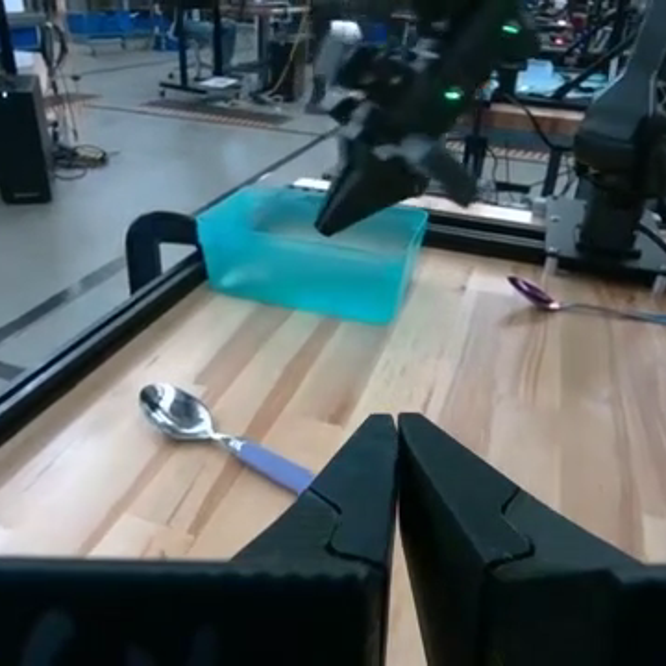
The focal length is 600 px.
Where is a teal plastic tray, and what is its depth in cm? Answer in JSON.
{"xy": [335, 276], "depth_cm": 49.8}
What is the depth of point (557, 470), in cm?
36.5
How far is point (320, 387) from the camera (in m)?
0.427
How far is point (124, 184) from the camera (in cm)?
347.1
